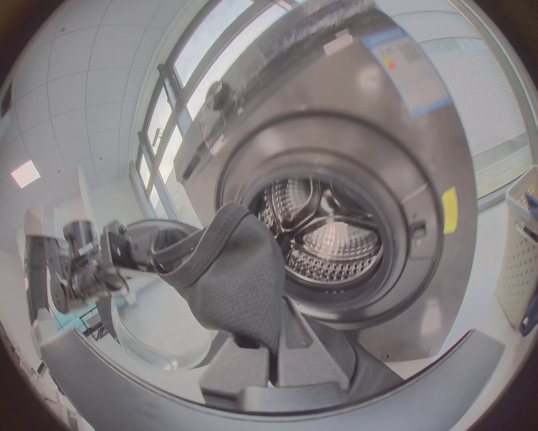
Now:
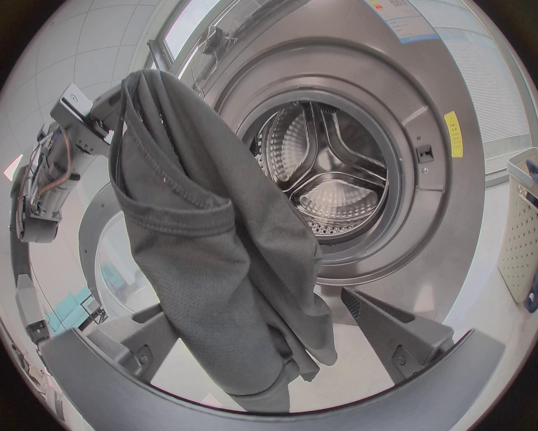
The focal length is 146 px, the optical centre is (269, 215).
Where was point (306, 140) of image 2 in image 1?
[310, 186]
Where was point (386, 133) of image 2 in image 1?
[384, 212]
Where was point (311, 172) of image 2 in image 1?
[314, 214]
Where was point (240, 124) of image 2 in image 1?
[247, 191]
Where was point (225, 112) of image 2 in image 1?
[232, 177]
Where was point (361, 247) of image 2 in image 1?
[358, 300]
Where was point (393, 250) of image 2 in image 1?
[387, 301]
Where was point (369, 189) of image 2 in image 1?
[369, 230]
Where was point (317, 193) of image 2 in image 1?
[319, 233]
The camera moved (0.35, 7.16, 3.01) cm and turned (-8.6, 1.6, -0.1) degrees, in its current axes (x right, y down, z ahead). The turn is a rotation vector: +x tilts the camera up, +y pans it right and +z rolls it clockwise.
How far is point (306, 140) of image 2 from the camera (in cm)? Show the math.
Match in image 1: (310, 186)
Lens distortion: too large to triangulate
Depth ≈ 44.9 cm
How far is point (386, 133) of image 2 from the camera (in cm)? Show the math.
Match in image 1: (384, 212)
Lens distortion: too large to triangulate
Depth ≈ 13.2 cm
